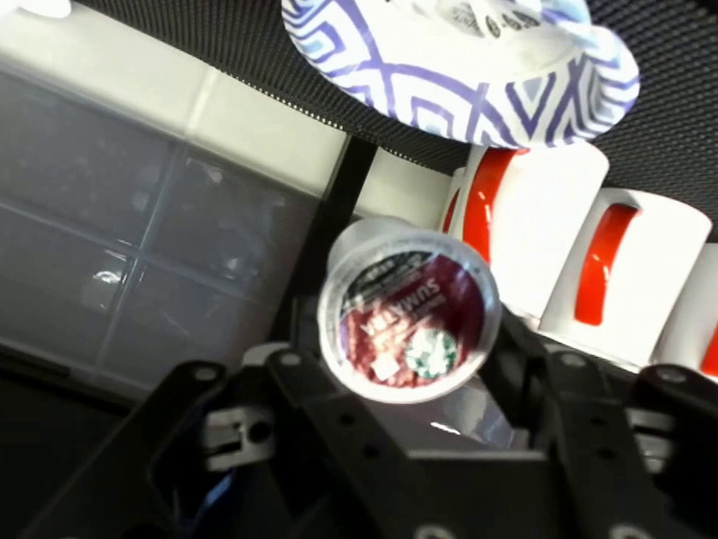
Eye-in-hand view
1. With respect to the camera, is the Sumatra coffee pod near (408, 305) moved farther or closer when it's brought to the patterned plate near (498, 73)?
Farther.
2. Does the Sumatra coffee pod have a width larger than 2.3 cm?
Yes.
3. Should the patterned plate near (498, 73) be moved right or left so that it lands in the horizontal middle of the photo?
Left.
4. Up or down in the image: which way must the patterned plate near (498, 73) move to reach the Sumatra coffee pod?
Down.
